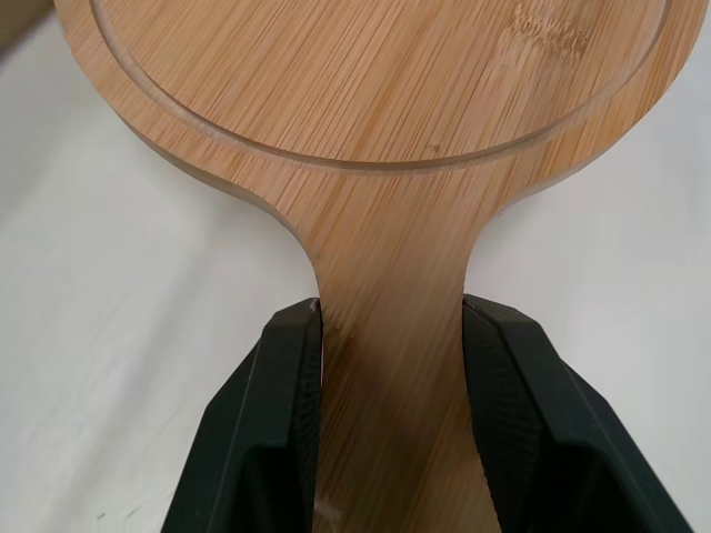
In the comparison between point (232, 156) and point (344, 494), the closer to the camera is point (344, 494).
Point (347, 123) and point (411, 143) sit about 1.7 cm from each other.
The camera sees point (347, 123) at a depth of 10.7 cm.
